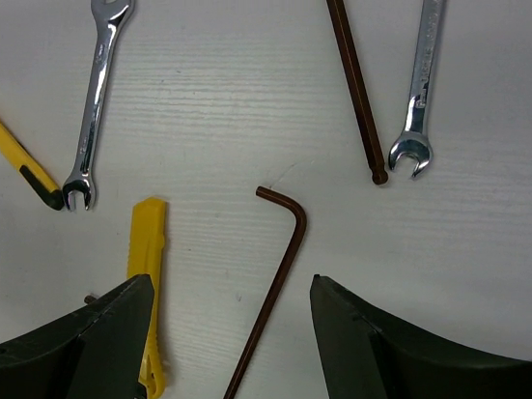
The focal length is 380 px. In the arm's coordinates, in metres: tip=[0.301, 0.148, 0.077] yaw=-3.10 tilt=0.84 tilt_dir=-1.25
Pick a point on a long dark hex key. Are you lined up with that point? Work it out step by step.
Long dark hex key: at (345, 41)
Spot straight below the gripper: (268, 259)
Gap right in the picture: about 0.042 m
Gap up in the picture: about 0.114 m
Picture right, in the arm's axes = (cos(yaw), sin(yaw)) = (cos(-3.10), sin(-3.10)) = (-0.999, -0.042)
Picture up, in the arm's axes = (-sin(yaw), cos(yaw)) = (0.042, -0.999)
Move = gap right * picture right + gap up * picture up = 0.042 * (-0.999, -0.042) + 0.114 * (0.042, -0.999) = (-0.037, -0.116) m
Target = tip + move = (0.301, 0.148) + (-0.037, -0.116) = (0.264, 0.032) m
Distance to move = sqrt((-0.037)^2 + (-0.116)^2) = 0.122 m
Lined up (within 0.02 m)? 0.122 >= 0.02, so no
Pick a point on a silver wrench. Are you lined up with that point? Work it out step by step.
Silver wrench: at (111, 14)
Spot straight below the gripper: (268, 259)
Gap right in the picture: about -0.098 m
Gap up in the picture: about 0.150 m
Picture right, in the arm's axes = (cos(yaw), sin(yaw)) = (cos(-3.10), sin(-3.10)) = (-0.999, -0.042)
Picture up, in the arm's axes = (-sin(yaw), cos(yaw)) = (0.042, -0.999)
Move = gap right * picture right + gap up * picture up = -0.098 * (-0.999, -0.042) + 0.150 * (0.042, -0.999) = (0.104, -0.146) m
Target = tip + move = (0.301, 0.148) + (0.104, -0.146) = (0.405, 0.002) m
Distance to move = sqrt(0.104^2 + (-0.146)^2) = 0.179 m
Lined up (within 0.02 m)? 0.179 >= 0.02, so no
